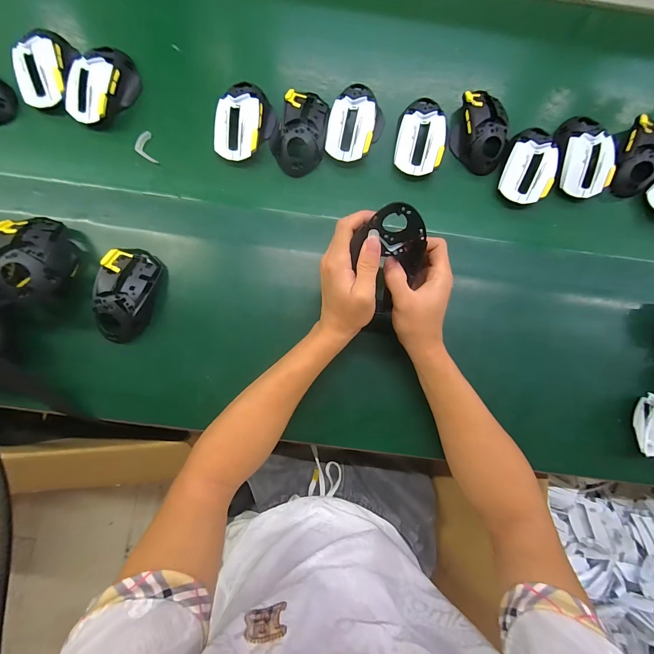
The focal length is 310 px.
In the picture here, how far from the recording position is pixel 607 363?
1.359 ft

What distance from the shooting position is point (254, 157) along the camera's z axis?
0.428 m

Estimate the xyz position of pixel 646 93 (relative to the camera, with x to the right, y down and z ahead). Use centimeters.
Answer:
(62.2, -45.5, 59.7)

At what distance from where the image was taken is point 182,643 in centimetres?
21.2

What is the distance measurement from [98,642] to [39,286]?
13.45 inches

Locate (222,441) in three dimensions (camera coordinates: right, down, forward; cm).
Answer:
(-11.2, 12.3, 32.8)

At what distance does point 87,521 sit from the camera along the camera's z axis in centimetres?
95.8

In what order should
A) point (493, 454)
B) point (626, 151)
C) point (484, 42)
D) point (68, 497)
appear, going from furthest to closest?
1. point (68, 497)
2. point (484, 42)
3. point (626, 151)
4. point (493, 454)

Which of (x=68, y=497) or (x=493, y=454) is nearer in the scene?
(x=493, y=454)

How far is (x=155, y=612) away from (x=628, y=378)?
0.569 metres

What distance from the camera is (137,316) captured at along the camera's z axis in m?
0.387

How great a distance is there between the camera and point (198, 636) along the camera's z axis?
0.226m

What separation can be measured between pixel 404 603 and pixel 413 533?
0.434ft

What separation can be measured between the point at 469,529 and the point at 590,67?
2.873 ft

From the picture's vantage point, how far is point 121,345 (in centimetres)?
39.3

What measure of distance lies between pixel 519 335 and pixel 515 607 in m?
0.297

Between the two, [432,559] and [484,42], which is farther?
[484,42]

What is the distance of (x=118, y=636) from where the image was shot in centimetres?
20.1

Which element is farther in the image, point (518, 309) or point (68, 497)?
point (68, 497)

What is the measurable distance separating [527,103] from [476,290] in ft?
1.895

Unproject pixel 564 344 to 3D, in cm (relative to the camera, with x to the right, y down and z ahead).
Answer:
(32.9, 2.5, 42.5)

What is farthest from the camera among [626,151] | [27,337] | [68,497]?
[68,497]

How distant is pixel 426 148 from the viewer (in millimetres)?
412
